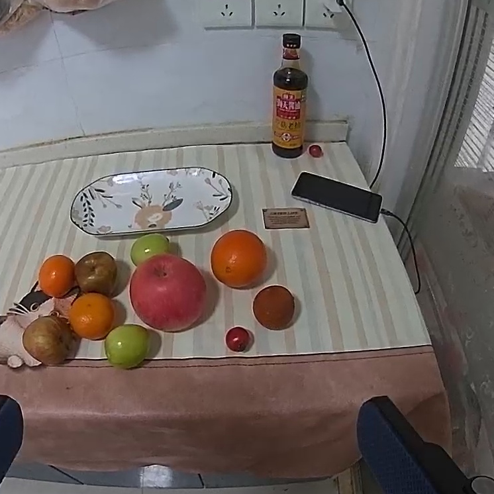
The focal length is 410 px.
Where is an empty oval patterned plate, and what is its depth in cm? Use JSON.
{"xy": [152, 200], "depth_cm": 70.8}
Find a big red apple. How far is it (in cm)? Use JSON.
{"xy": [167, 291], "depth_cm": 51.1}
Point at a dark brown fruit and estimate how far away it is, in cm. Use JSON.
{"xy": [273, 306], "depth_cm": 51.5}
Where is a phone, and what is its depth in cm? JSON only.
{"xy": [336, 195], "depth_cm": 67.4}
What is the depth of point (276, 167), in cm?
74.4
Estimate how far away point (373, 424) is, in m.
0.100
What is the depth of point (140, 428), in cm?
49.7
